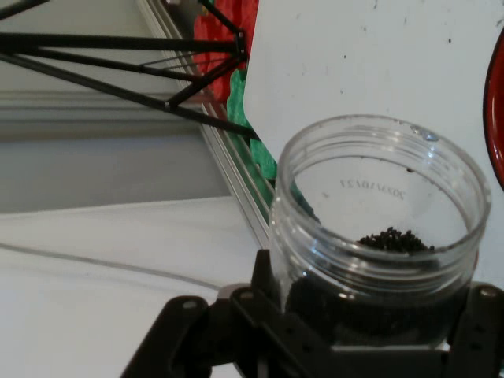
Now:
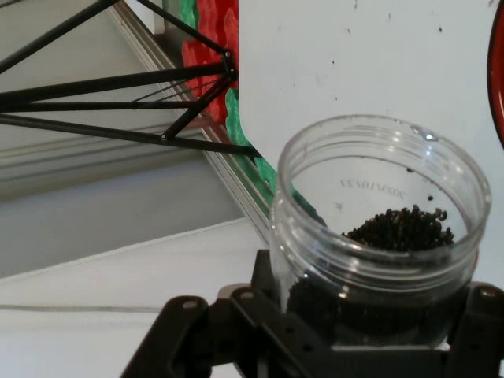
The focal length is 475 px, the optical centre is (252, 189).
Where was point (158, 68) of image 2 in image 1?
[166, 36]
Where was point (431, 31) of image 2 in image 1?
[441, 41]
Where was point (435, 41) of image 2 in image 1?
[443, 50]
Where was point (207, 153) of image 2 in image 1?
[203, 129]
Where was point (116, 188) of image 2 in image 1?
[110, 148]
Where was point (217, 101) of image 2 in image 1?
[222, 80]
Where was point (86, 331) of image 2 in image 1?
[64, 278]
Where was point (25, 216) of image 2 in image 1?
[17, 160]
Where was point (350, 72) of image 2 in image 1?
[359, 68]
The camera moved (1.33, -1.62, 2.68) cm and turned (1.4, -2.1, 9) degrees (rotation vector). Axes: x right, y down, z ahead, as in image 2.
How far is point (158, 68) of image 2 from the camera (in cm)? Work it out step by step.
In image 1: (166, 36)
Lens distortion: small
With the camera's turn undone = (166, 36) rotated by (-1.4, 2.1, -9) degrees = (163, 63)
Disparity in x = 163 − 158 = 5 px, too small to triangulate
Depth ≈ 147.8 cm
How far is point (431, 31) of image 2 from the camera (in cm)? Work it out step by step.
In image 1: (441, 41)
Lens distortion: small
With the camera's turn undone = (441, 41) rotated by (-1.4, 2.1, -9) degrees = (435, 22)
Disparity in y = 22 − 31 = -9 px, too small to triangulate
Depth ≈ 36.3 cm
